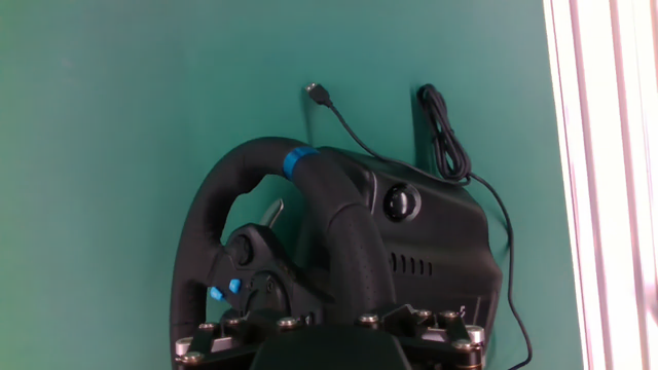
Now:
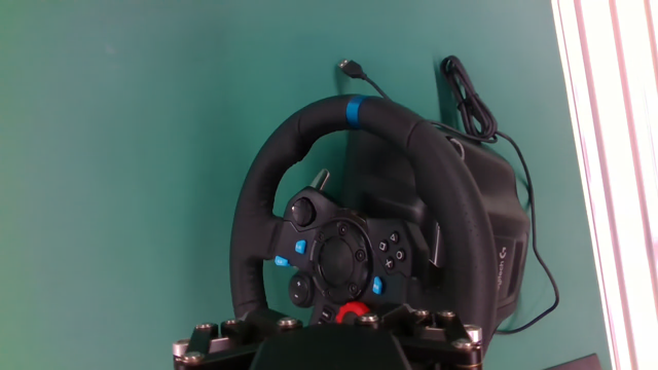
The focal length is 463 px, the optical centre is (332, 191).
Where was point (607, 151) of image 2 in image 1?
[599, 197]
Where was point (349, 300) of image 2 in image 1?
hidden
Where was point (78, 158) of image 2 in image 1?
[29, 170]
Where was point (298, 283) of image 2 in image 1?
hidden
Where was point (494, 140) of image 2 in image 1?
[466, 181]
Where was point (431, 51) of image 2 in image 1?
[409, 79]
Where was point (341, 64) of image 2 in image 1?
[308, 87]
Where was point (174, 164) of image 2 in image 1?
[127, 182]
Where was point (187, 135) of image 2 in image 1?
[142, 152]
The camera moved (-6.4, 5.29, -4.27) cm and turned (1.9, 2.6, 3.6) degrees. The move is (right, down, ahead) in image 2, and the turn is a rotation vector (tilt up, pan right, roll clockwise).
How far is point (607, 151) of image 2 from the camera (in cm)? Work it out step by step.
In image 1: (599, 197)
Lens distortion: small
Corrected for the turn = (599, 197) rotated by (-1.9, -2.6, -3.6) degrees = (572, 196)
Shift in y = 196 - 151 = 45 px
Pixels from centre = 196 - 191 = 5 px
Depth = (focal length * move down - pixels from centre * move ahead) / shift = (463 * 5.29 - 5 * (-4.27)) / 45 = (2449.27 - (-21.35)) / 45 = 2470.62 / 45 = 54.9 cm
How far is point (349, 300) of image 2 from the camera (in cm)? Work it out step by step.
In image 1: hidden, so can't triangulate
Depth ~ 36.5 cm
